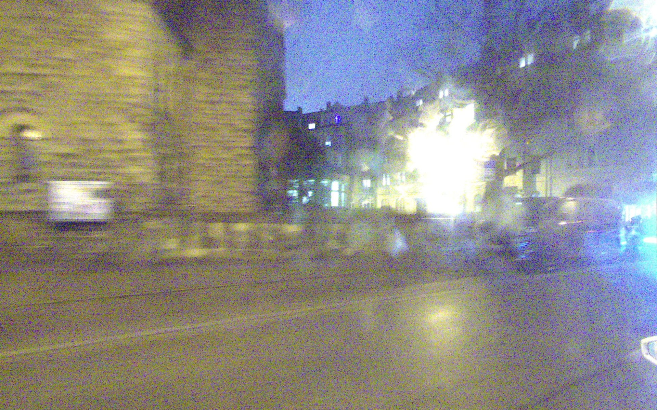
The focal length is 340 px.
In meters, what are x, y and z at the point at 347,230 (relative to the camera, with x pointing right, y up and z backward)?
(0.49, -0.67, -10.17)

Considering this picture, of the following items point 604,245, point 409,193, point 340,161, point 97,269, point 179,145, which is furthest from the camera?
point 340,161

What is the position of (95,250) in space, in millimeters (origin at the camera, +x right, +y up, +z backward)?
(-6090, -1060, -8703)

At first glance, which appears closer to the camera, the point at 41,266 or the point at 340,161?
the point at 41,266

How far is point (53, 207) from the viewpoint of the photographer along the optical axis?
27.6 ft

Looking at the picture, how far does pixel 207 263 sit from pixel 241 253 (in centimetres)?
96

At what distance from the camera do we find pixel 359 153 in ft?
195

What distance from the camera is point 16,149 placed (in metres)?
9.12

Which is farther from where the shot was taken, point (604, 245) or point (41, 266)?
point (604, 245)

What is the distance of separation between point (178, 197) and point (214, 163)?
5.56ft

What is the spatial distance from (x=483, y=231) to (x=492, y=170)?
166 inches

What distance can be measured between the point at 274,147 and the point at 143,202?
8.75 metres

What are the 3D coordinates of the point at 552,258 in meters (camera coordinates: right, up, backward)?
(5.45, -1.20, -8.30)

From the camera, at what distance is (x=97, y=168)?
8846mm

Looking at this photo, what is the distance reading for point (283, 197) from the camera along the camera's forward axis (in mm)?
16153

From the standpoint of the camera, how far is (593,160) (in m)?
29.7

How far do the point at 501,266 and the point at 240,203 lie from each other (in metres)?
8.59

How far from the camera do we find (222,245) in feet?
29.5

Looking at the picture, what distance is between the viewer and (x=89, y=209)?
8487 mm

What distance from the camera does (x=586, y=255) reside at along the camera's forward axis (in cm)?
1057

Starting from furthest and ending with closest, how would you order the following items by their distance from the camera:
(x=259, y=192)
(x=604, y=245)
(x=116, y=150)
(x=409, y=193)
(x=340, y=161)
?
(x=340, y=161) → (x=409, y=193) → (x=259, y=192) → (x=604, y=245) → (x=116, y=150)

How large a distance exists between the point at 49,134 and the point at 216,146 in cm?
468

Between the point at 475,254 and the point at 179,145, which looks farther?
the point at 179,145
